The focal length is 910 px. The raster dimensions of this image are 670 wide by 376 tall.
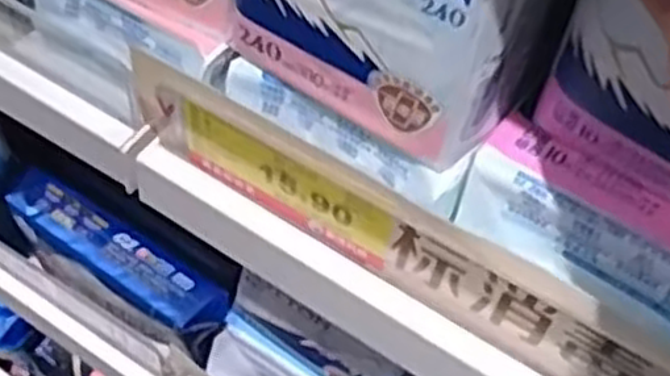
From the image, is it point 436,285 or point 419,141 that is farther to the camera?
point 436,285

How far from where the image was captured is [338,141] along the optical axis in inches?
12.87

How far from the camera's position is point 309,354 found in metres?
0.487

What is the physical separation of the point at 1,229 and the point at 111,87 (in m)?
0.228

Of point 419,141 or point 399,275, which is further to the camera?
point 399,275

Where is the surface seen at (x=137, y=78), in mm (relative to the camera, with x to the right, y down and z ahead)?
(-77, -43, 350)

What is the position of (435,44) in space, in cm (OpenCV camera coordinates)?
(2.8, -4.1, 26.4)

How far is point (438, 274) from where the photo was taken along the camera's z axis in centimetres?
32.5

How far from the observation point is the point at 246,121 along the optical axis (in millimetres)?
327

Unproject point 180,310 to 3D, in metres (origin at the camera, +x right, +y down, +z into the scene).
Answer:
(-0.086, 0.069, 0.506)

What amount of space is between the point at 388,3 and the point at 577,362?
137mm

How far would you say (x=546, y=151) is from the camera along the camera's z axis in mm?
303

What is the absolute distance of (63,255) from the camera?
535 mm

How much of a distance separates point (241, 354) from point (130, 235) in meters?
0.096

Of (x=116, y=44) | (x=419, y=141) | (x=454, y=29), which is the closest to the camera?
(x=454, y=29)

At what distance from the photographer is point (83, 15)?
36.2 cm

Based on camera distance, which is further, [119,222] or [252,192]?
[119,222]

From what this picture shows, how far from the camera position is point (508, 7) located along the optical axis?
25.2 cm

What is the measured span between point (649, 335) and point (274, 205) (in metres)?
0.140

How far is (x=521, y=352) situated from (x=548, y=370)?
0.010 meters

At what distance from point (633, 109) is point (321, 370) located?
0.273 m

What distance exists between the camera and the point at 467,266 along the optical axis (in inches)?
12.25

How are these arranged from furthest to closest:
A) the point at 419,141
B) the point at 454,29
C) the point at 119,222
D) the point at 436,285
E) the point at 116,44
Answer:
the point at 119,222
the point at 116,44
the point at 436,285
the point at 419,141
the point at 454,29
